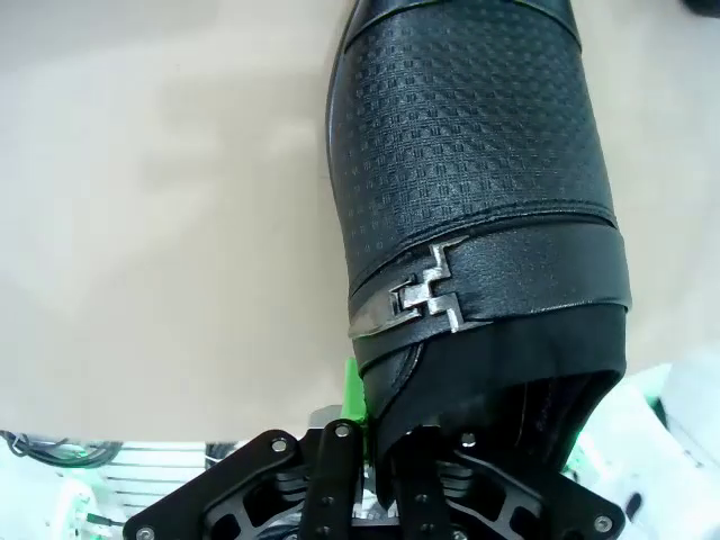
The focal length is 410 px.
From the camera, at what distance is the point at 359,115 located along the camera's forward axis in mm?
113

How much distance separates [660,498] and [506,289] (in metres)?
0.468

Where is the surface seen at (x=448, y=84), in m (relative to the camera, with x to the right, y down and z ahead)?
(0.024, -0.051, 0.101)

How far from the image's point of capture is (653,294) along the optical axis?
0.806 ft

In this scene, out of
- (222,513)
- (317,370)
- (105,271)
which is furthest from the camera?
(317,370)

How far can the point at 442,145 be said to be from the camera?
10.0cm

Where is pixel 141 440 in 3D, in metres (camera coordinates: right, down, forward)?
(-0.142, 0.109, 0.222)

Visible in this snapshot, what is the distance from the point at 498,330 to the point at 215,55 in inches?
6.11

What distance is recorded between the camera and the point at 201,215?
0.178 metres

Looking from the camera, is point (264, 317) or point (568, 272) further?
point (264, 317)

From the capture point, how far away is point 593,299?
88mm

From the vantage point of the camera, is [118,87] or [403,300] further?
[118,87]

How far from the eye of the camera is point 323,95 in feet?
0.543

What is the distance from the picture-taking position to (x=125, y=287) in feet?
0.605

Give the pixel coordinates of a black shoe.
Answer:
(473, 215)

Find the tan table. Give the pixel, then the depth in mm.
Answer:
[159,203], 172 mm

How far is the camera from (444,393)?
92 millimetres

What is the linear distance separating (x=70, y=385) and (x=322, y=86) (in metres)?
0.224

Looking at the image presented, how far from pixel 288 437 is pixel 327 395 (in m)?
0.129
